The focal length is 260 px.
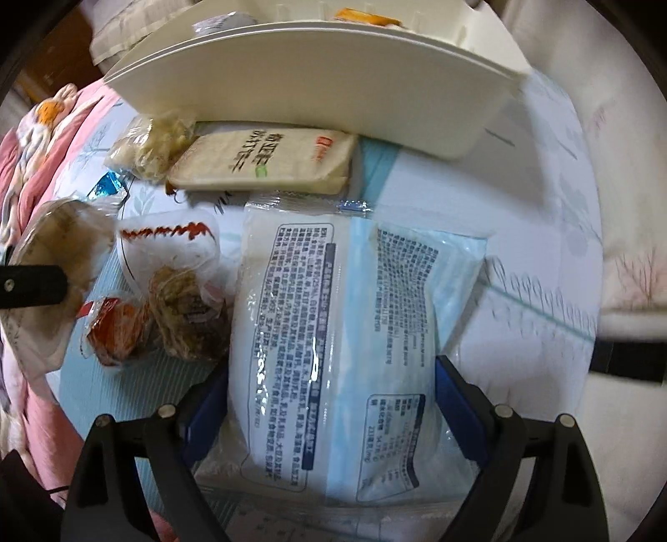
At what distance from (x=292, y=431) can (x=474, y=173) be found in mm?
188

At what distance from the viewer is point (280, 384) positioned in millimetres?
88

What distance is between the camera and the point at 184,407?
70mm

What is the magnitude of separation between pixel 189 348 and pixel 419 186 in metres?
0.164

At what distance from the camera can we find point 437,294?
0.396 ft

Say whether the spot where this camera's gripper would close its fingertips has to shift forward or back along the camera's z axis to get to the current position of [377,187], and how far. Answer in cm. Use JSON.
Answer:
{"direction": "forward", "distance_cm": 2.3}

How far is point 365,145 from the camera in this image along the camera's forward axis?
15.7cm

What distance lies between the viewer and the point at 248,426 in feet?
0.275

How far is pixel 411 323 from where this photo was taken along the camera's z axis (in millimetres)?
105

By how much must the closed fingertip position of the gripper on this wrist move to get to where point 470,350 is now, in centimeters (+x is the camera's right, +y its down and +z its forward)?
(8.0, 0.2, 0.4)

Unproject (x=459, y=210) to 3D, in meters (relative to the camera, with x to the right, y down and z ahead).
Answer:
(0.081, -0.048, 0.147)

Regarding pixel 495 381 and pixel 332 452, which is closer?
pixel 332 452

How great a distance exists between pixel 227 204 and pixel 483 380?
0.199 metres

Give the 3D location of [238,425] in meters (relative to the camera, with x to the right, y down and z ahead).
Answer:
(-0.037, 0.054, 0.084)

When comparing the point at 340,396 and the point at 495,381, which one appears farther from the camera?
the point at 495,381

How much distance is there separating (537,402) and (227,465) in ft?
0.628

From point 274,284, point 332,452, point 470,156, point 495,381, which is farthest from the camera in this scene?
point 470,156

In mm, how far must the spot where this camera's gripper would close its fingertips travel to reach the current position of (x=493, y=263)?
113

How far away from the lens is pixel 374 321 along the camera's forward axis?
0.320 feet

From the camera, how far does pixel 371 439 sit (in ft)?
0.277

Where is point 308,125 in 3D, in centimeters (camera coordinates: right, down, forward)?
(-1.7, -10.9, 14.9)

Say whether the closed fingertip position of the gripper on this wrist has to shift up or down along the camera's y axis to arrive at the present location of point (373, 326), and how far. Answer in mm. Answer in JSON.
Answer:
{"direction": "up", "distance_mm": 21}

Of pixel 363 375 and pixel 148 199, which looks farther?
pixel 148 199

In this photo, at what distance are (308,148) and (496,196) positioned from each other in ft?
0.436

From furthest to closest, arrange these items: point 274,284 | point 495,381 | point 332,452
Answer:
point 495,381
point 274,284
point 332,452

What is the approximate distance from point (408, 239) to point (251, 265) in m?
0.072

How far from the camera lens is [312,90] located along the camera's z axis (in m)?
0.108
